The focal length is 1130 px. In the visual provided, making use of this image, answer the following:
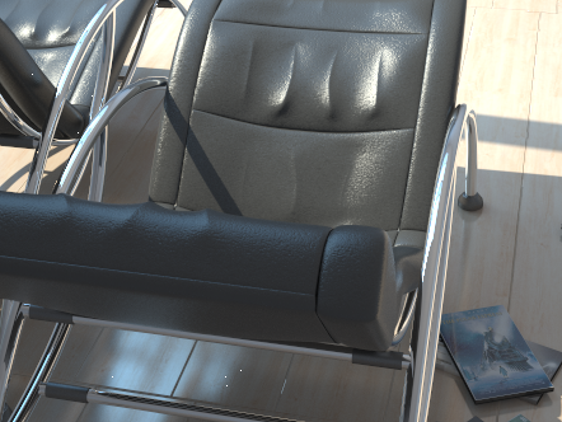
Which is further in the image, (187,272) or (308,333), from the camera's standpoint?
(308,333)

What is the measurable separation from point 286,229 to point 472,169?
1.68 metres

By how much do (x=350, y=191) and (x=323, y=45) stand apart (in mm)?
401

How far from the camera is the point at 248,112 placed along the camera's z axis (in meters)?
2.76

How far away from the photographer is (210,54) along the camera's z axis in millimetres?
2807

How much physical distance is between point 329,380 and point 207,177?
565 mm

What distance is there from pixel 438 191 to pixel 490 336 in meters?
0.72

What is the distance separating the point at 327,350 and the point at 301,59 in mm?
988

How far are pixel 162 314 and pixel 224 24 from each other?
1.33 metres

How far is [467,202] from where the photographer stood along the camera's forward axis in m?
3.28

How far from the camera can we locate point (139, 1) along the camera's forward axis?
3316 millimetres

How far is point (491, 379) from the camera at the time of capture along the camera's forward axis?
8.73ft

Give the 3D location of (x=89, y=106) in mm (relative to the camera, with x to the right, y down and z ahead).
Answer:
(-525, -288, 3069)

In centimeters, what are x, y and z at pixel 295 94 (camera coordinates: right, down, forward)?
(4, -28, 275)

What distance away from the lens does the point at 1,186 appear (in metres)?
3.49

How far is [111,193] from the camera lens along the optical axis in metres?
3.43

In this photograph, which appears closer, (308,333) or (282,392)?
(308,333)

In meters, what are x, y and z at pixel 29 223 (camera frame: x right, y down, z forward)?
(-0.36, 0.02, 1.62)

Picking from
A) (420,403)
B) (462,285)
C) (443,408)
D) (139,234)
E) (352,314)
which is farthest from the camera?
(462,285)

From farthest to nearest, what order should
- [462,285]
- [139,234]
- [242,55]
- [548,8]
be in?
[548,8]
[462,285]
[242,55]
[139,234]

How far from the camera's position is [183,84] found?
278 cm

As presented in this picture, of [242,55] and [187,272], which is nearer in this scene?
[187,272]

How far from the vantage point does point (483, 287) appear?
2993mm
